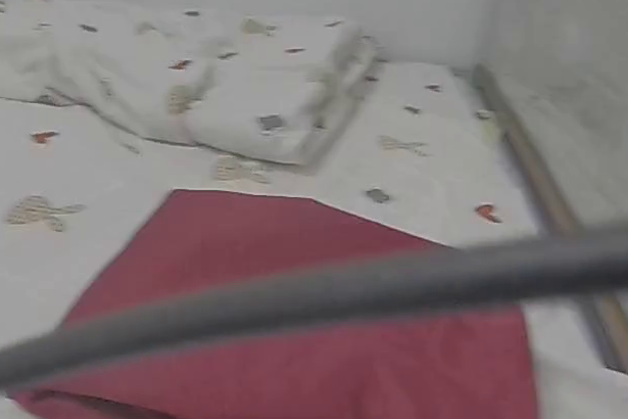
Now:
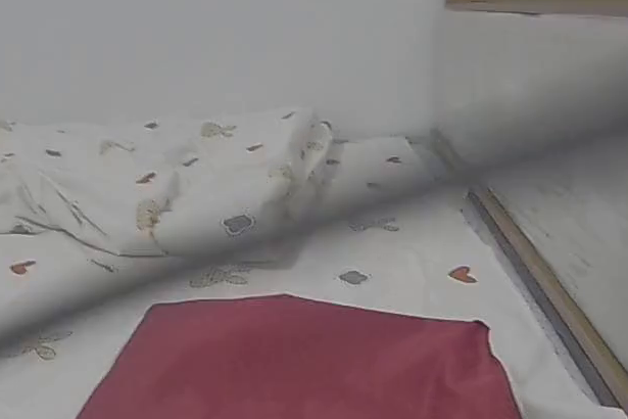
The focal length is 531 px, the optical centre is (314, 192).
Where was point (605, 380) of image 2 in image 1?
[614, 345]
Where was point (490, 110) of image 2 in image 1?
[542, 53]
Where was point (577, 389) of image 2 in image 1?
[587, 349]
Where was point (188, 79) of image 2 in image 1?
out of view
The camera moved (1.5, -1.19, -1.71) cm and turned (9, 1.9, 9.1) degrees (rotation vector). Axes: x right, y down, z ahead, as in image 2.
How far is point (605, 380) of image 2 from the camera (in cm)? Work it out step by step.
Same point in image 1: (614, 345)
Lens distortion: too large to triangulate
Estimated depth: about 45.2 cm
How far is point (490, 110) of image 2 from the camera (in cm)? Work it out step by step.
Same point in image 1: (542, 53)
Lens distortion: too large to triangulate
Estimated depth: about 87.4 cm
